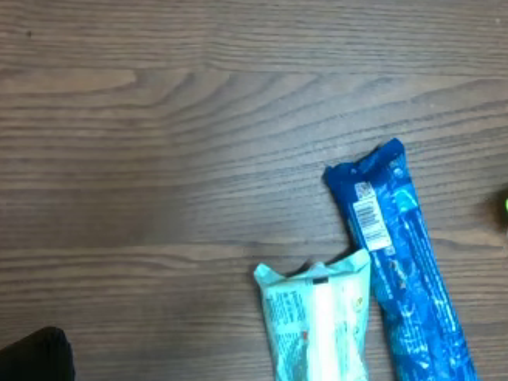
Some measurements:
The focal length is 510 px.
Q1. Is the blue packet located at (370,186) at a distance of less than 30 centimetres from the tips of the gripper fingers?
A1. yes

